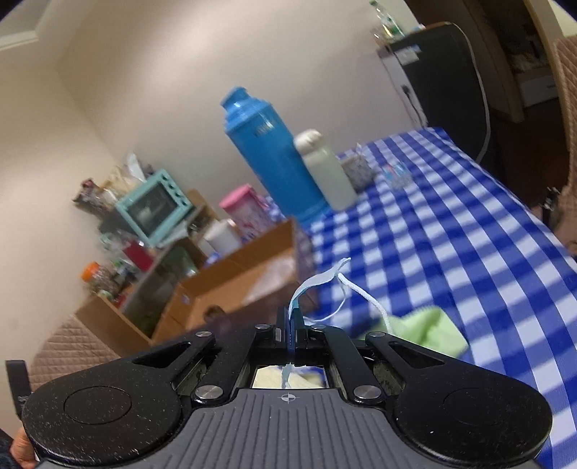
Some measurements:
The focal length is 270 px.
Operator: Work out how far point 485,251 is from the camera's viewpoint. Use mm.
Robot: 284mm
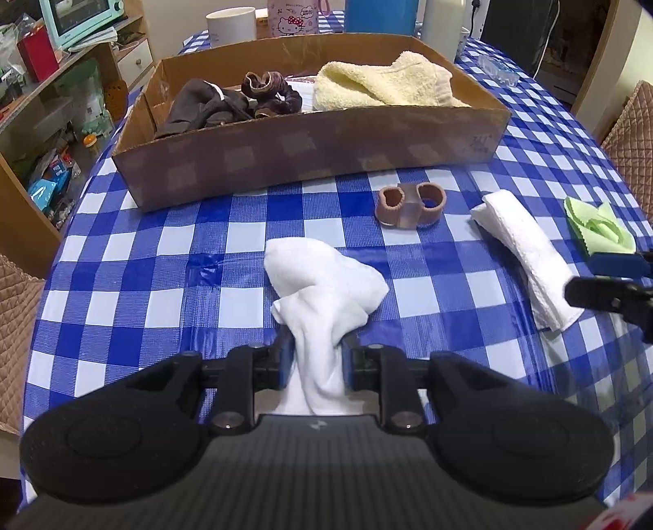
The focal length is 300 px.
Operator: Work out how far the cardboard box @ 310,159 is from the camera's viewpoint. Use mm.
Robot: 223mm
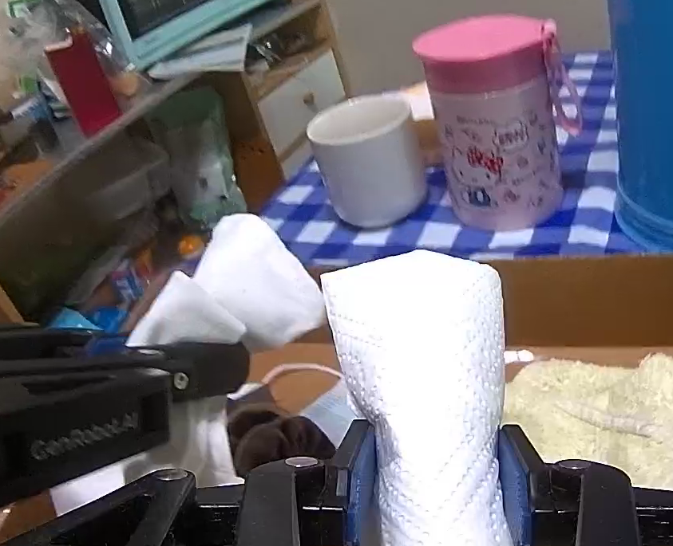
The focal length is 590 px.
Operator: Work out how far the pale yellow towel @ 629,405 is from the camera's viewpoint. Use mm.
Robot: 213mm
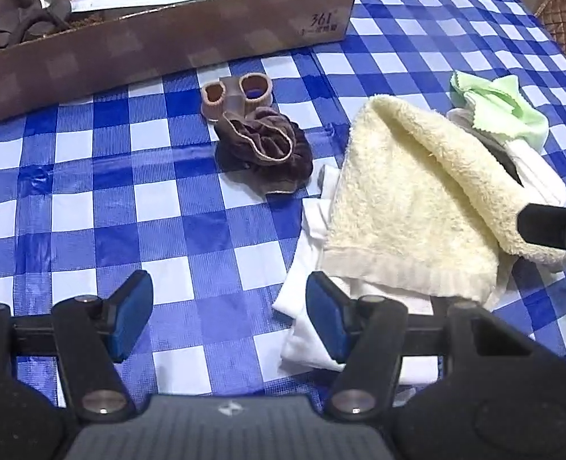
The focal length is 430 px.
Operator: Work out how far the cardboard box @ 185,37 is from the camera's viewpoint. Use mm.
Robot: 281mm
